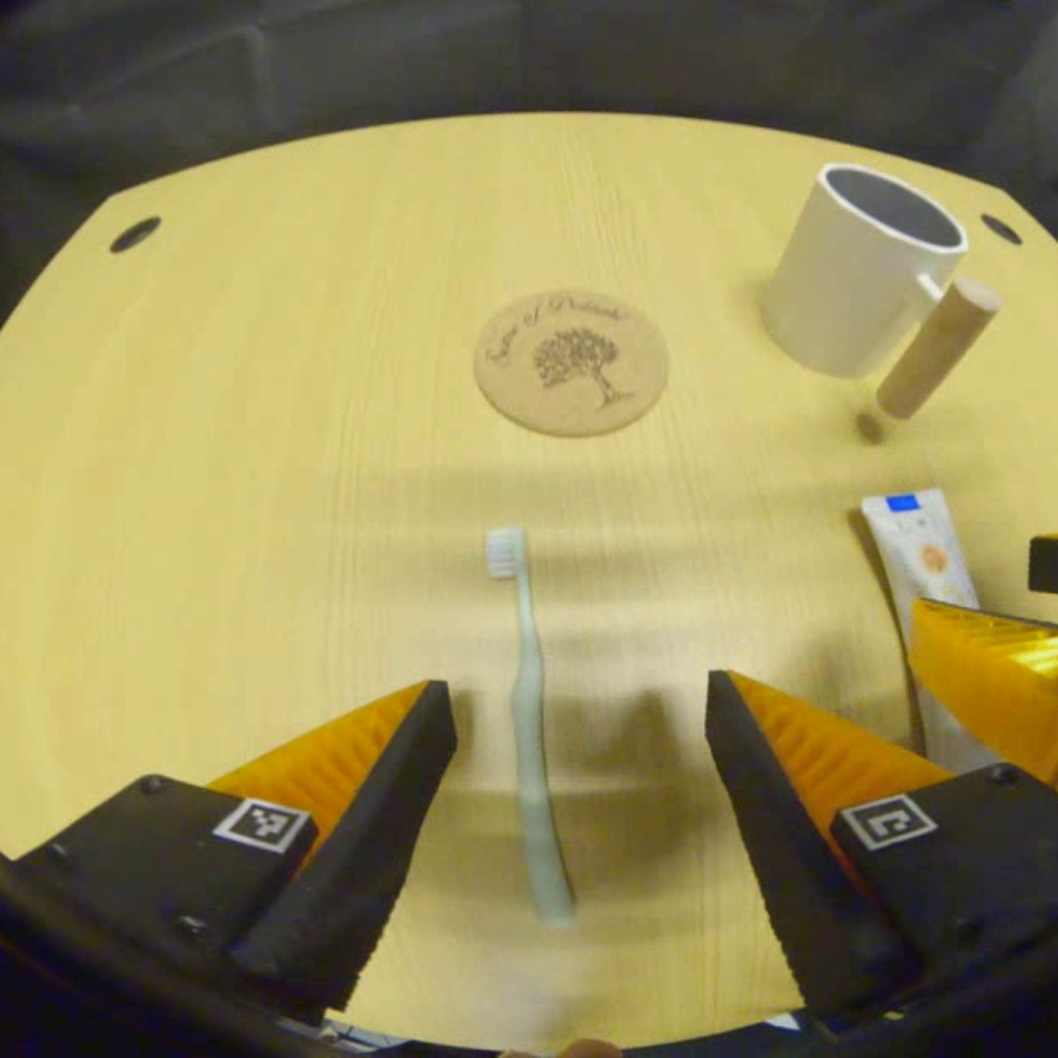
(1) Determine the physical width of the round brown coaster at pixel (570, 359). (Unit: cm)
Solution: Approx. 9.5 cm
(2) Say how far the toothbrush at pixel (503, 540) is from the white toothpaste tube at pixel (912, 527). (Unit: cm)
Solution: Approx. 18.1 cm
(3) how far between the round brown coaster at pixel (570, 359) and the white cup at pixel (876, 247)
(Unit: cm)
Solution: Approx. 16.1 cm
